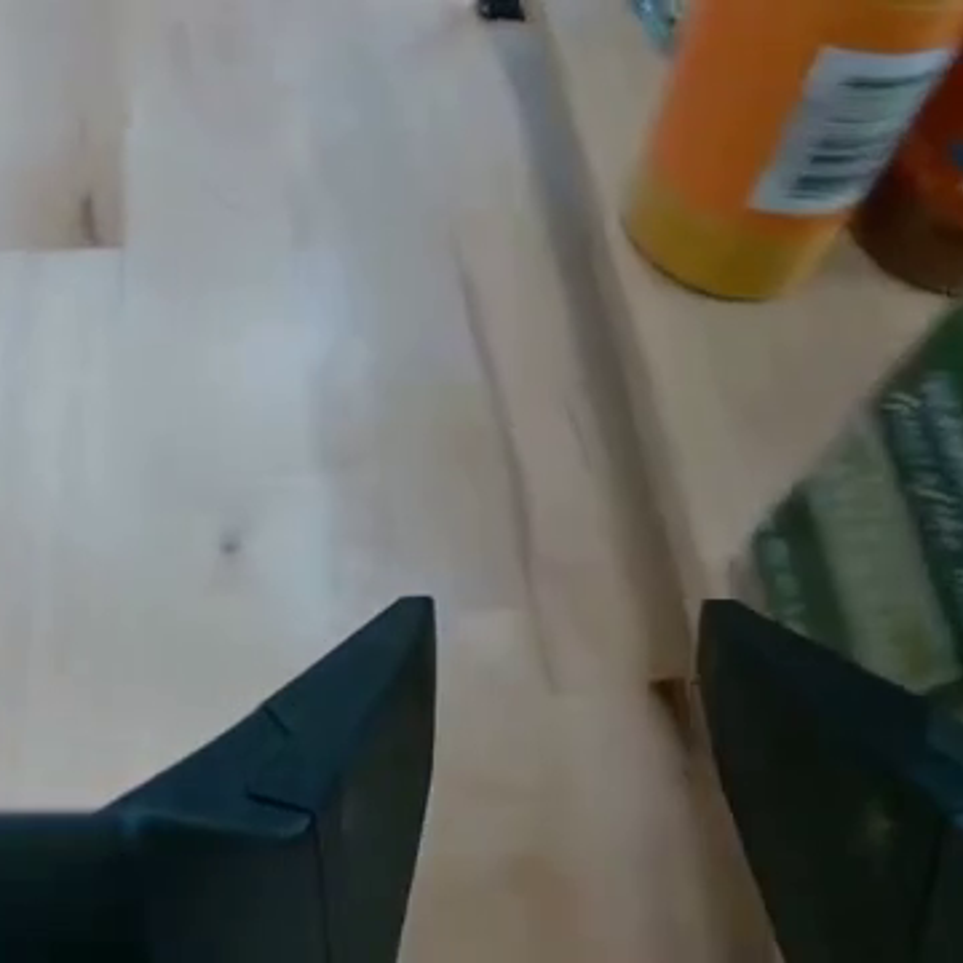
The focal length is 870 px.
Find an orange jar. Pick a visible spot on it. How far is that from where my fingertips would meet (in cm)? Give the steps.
Where the fingertips would meet: at (573, 634), depth ~ 10.9 cm
Orange jar: at (806, 76), depth ~ 14.1 cm
Ahead = object depth - fingertip depth = 14.1 - 10.9 = 3.2 cm
Right of the fingertips ~ 4.1 cm
Down from the fingertips ~ -8.6 cm
Total distance = sqrt(ahead**2 + right**2 + down**2) = sqrt(3.2**2 + 4.1**2 + (-8.6)**2) = 10.1 cm
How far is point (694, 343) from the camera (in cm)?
17.9
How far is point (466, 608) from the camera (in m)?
0.191
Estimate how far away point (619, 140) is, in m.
0.209
